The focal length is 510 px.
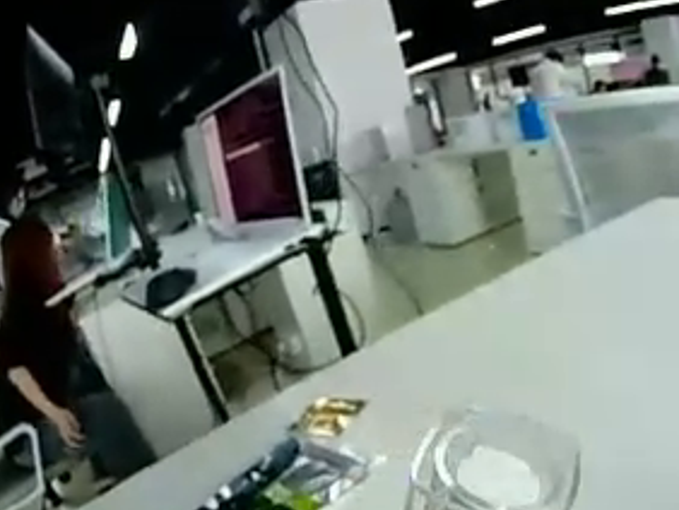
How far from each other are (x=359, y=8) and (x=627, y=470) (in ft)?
16.05

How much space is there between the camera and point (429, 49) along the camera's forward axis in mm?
5446

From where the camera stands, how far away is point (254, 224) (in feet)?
2.77

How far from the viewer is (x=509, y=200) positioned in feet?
12.85

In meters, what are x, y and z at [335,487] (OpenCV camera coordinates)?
(-0.008, 0.172, 0.355)

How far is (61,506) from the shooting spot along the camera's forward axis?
1406 millimetres

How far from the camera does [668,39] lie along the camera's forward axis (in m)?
4.50

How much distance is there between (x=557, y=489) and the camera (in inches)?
2.94

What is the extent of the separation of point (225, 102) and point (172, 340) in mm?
1103

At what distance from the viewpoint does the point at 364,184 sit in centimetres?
460.5

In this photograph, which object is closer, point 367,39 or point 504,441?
point 504,441

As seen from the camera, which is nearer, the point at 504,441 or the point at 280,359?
the point at 504,441

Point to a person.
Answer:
(39,357)

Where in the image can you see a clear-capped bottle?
(480, 501)

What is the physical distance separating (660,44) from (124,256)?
226.51 inches

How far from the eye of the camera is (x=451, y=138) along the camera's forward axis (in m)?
3.60

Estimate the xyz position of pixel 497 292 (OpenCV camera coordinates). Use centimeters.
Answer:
(20.7, 4.8, 64.9)

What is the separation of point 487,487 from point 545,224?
3049 millimetres
